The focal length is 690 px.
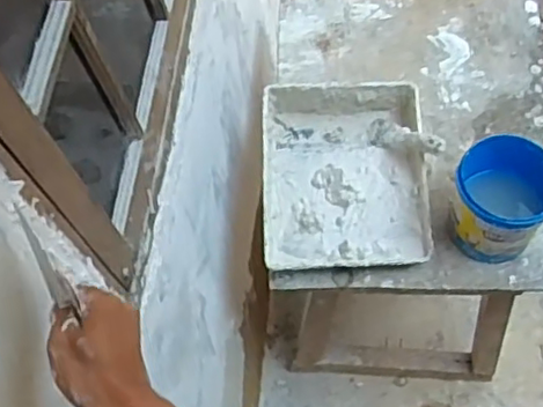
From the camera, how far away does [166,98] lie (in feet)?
3.383

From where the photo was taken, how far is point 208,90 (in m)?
1.219

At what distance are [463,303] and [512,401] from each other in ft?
0.893

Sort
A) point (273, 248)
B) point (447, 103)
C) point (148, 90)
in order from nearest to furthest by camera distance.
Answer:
1. point (148, 90)
2. point (273, 248)
3. point (447, 103)

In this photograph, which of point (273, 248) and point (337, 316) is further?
point (337, 316)

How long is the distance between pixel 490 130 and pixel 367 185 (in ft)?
0.940

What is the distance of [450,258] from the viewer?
3.776 feet

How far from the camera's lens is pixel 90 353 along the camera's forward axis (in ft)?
1.638

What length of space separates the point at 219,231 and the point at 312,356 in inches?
16.81

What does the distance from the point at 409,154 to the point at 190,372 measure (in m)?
0.535

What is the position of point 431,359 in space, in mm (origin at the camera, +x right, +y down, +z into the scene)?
(372, 362, 1548)

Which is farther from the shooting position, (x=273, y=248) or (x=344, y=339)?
(x=344, y=339)

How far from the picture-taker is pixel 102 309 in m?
0.525

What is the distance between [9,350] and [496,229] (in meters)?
0.713

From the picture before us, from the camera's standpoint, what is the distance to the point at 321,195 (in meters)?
1.217

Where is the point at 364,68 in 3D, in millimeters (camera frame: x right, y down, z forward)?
(193, -272, 1425)

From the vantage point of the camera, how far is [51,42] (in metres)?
0.717

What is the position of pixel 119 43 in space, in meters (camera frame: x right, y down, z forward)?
(-0.334, -0.358, 1.671)

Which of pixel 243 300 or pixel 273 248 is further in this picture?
pixel 243 300

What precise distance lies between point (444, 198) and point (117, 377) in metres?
0.837

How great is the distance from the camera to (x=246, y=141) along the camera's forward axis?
1449 millimetres

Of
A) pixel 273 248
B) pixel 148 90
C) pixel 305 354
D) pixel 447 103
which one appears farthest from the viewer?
pixel 305 354

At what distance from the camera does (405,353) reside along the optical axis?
1577 millimetres
